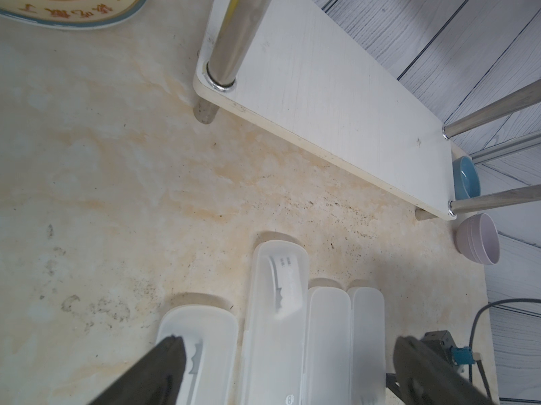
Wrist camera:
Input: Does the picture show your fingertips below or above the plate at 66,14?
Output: below
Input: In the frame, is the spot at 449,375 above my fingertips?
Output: no
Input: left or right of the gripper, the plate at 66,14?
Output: left
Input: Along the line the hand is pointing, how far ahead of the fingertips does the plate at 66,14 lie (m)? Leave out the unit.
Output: 0.186
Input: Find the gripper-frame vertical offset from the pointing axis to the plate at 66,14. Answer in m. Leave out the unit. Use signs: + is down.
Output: -0.144
